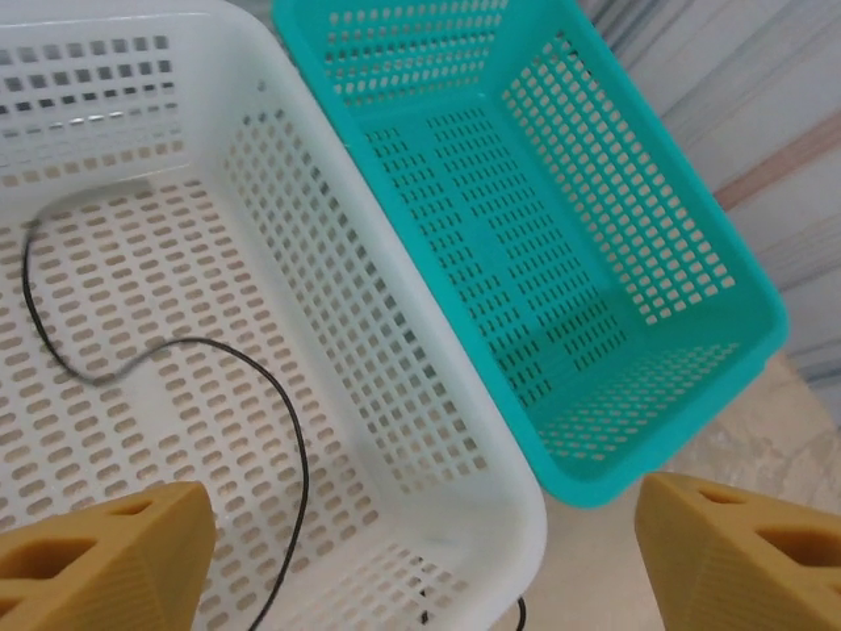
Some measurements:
How much distance separates the camera from the white basket near <255, 242>? No need to be exact.

0.34 meters.

Tell me the along-axis distance from the gripper's tips to the teal basket near <611, 309>. No need to be exact.

0.34 meters.

Lateral offset direction of the teal basket near <611, 309> relative to the TCP: left or right?

Right.

